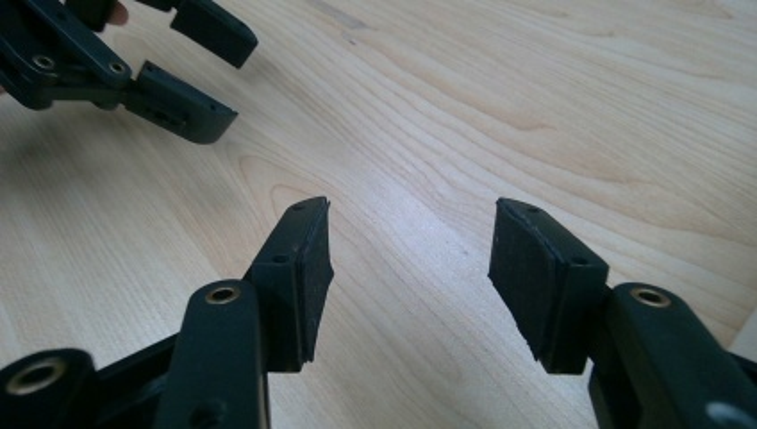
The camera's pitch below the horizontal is 58 degrees.
